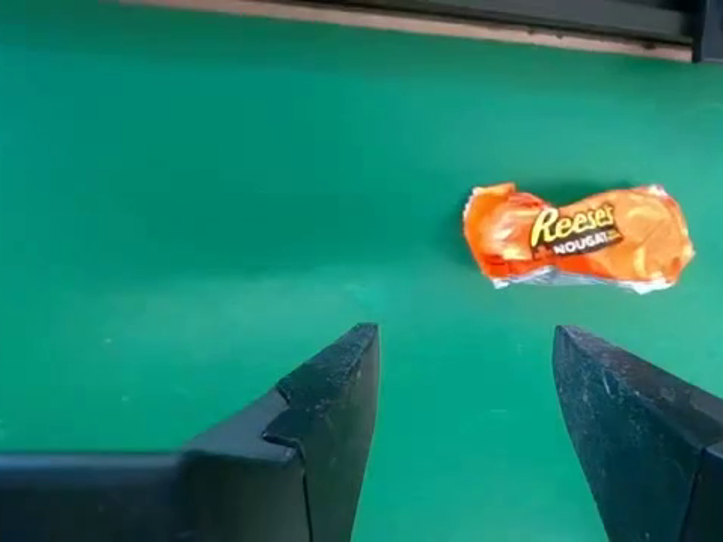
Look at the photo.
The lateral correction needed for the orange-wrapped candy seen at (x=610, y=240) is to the right.
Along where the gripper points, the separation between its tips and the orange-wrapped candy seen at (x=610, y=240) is 51 millimetres.
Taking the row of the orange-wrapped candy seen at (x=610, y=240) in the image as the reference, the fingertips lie below it.
